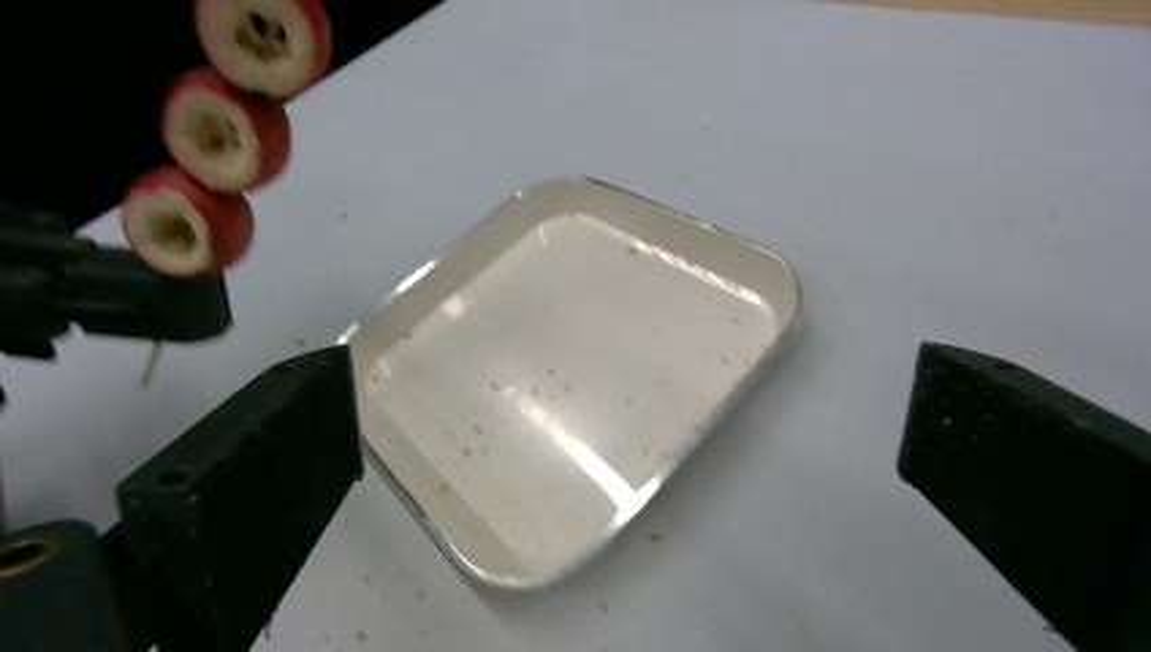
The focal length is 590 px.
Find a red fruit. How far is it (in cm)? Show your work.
Pixel: (226, 126)
Endpoints: (198, 181), (246, 92)
Span in pixels = √((246 - 198)² + (181 - 92)²) = 101 px
True span ≈ 2.8 cm
Distance = focal length · true span / span in pixels = 590 · 2.8 / 101 = 16.4 cm
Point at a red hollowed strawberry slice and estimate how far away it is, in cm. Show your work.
Pixel: (264, 36)
Endpoints: (204, 50), (329, 50)
Span in pixels = 329 - 204 = 125 px
True span ≈ 2.9 cm
Distance = focal length · true span / span in pixels = 590 · 2.9 / 125 = 13.7 cm
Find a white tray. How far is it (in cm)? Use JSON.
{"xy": [560, 351], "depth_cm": 23.4}
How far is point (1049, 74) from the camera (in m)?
0.26
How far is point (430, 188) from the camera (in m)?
0.35
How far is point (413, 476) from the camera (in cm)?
21.4
